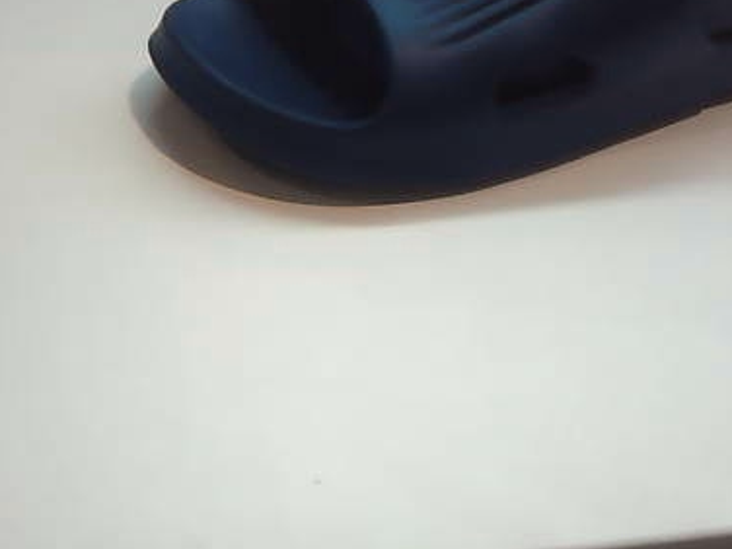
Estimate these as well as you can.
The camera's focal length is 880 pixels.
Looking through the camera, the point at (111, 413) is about 22 centimetres away.
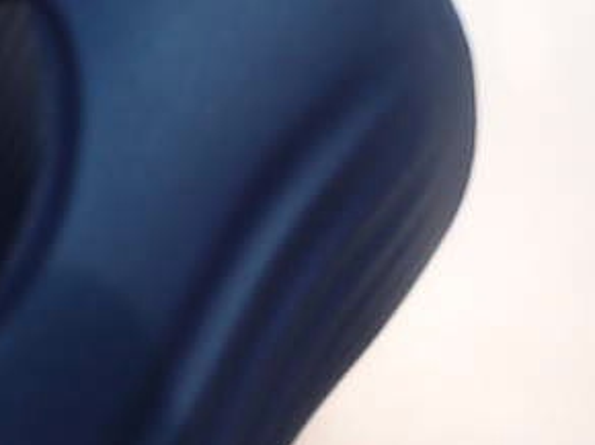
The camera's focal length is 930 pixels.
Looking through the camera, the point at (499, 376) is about 22 centimetres away.
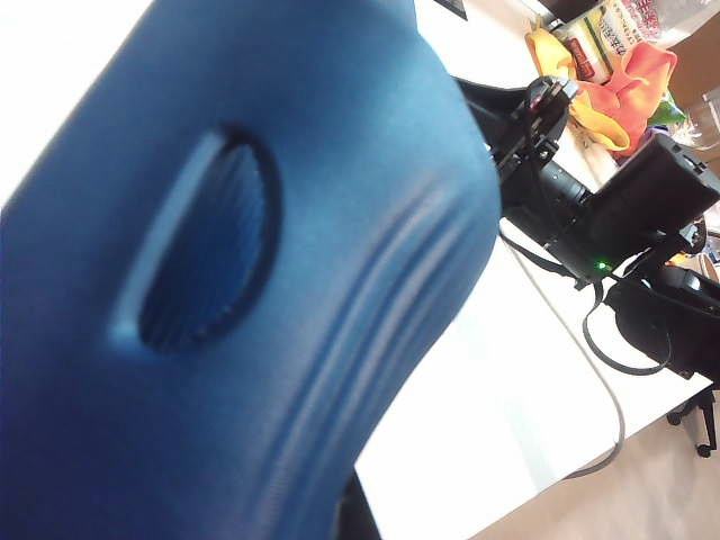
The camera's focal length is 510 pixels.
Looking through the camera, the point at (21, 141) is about 25 centimetres away.
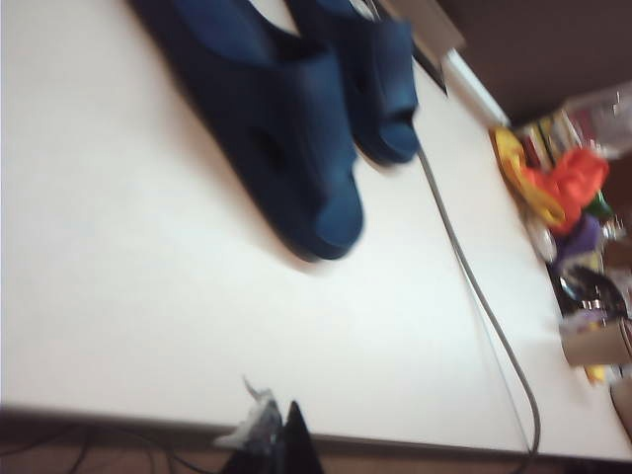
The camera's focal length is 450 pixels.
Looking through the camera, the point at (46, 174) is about 22 centimetres away.
